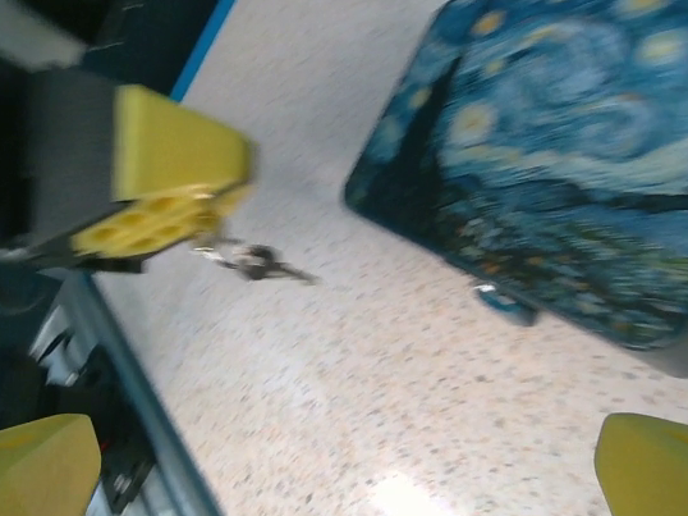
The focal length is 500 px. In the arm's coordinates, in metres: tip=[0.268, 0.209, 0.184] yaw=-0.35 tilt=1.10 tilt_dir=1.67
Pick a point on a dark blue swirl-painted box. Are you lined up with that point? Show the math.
Dark blue swirl-painted box: pixel (556, 146)
Spot straight below the gripper: (610, 477)
Gap right in the picture ≈ 0.027 m, after correcting for the viewing angle (in raw pixels, the point is left of the landing spot)
Gap up in the picture ≈ 0.115 m
Picture right, in the arm's axes = (cos(yaw), sin(yaw)) = (cos(-0.35), sin(-0.35)) = (0.939, -0.343)
Picture up, in the arm's axes = (-sin(yaw), cos(yaw)) = (0.343, 0.939)
Move = gap right * picture right + gap up * picture up = 0.027 * (0.939, -0.343) + 0.115 * (0.343, 0.939) = (0.065, 0.099) m
Goal = tip + move = (0.268, 0.209) + (0.065, 0.099) = (0.333, 0.308) m
Length of the move = sqrt(0.065^2 + 0.099^2) = 0.118 m
Lined up (within 0.02 m)? 0.118 >= 0.02, so no
